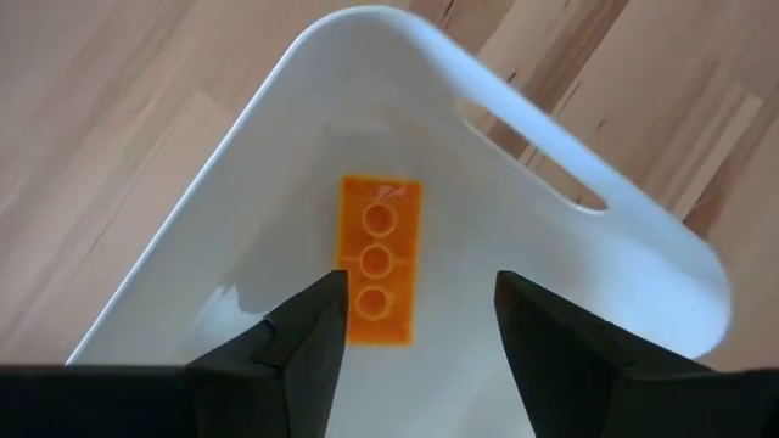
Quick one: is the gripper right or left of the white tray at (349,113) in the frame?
right

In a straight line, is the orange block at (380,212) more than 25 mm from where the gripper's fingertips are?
yes

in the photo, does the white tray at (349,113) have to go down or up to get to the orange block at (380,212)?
down

